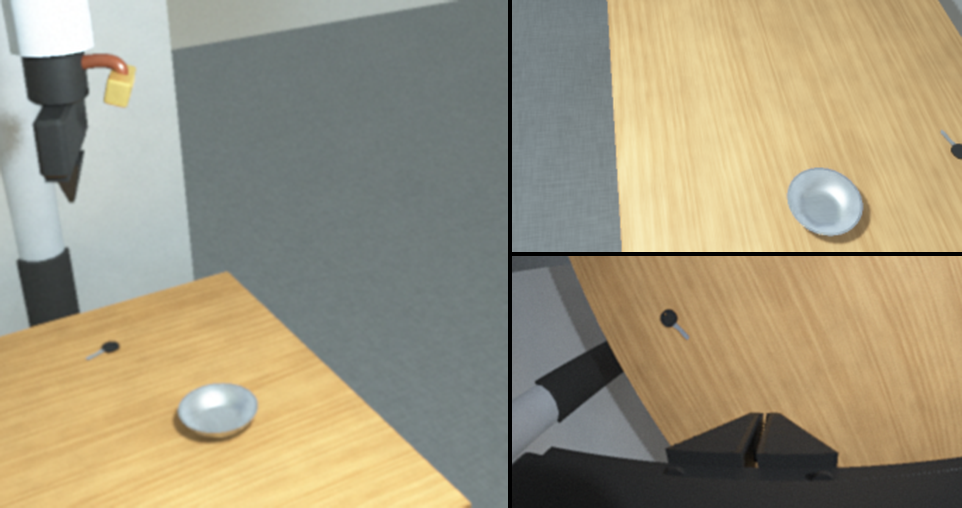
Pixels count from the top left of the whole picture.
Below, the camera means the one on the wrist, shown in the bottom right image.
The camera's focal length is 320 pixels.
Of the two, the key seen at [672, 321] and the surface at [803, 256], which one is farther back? key seen at [672, 321]
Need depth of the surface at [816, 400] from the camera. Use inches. 17
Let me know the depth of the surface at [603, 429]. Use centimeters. 61
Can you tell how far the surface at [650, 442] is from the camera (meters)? 0.73
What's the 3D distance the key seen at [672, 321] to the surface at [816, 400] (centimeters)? 22
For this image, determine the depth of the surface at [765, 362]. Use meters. 0.41
